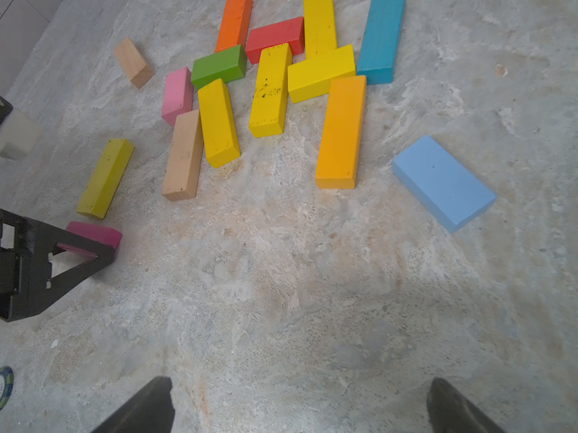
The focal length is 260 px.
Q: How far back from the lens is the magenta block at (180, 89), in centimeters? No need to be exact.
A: Depth: 30 cm.
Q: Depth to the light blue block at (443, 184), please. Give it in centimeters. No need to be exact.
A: I'd estimate 17 cm.
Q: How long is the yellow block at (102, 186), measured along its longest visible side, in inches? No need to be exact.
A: 4 in end to end.
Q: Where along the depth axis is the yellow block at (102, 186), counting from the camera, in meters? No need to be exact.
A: Its depth is about 0.29 m.
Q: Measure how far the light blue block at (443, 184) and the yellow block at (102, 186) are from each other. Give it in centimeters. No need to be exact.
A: Best guess: 33 cm.
